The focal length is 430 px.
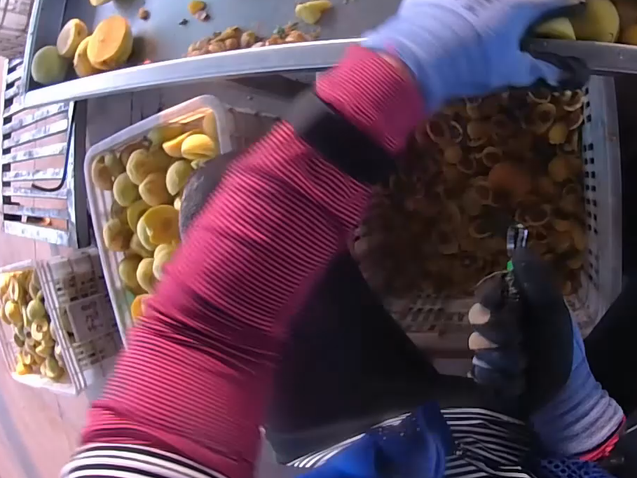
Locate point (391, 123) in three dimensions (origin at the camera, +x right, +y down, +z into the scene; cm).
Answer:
(3.8, -6.0, 21.7)

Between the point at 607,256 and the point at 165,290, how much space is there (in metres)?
0.46

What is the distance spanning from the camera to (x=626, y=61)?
223 mm

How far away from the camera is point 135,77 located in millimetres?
408

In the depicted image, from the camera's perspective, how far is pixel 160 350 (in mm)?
214

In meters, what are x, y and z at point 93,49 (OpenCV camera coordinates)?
(-0.285, -0.220, 0.440)

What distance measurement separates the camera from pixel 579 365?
0.859 feet

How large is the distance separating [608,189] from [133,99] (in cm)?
106.2

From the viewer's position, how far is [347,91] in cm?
21.7

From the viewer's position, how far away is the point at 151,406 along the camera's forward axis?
19.3 centimetres

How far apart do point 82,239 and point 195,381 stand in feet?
2.98

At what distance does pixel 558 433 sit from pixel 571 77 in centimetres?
26.1

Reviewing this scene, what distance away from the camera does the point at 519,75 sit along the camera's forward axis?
0.766 ft

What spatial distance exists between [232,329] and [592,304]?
1.579 feet

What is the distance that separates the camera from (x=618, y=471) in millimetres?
220

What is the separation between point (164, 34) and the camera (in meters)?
0.45

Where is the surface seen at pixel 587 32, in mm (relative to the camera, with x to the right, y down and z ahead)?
(198, -153, 248)
